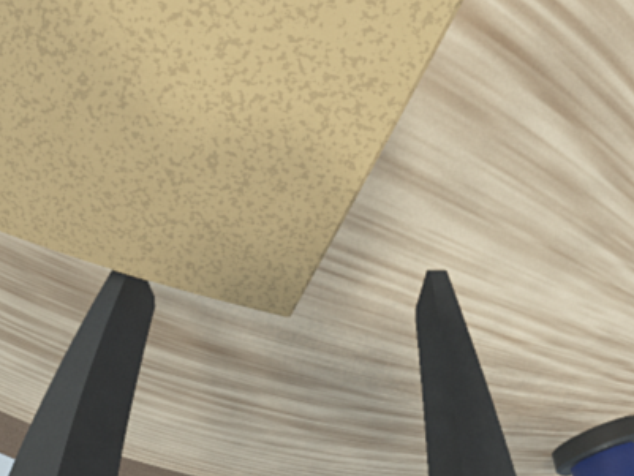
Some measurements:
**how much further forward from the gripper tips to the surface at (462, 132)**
4.1 centimetres.

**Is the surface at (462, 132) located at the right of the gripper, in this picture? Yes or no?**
Yes.

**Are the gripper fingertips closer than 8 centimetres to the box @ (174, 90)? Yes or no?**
Yes.

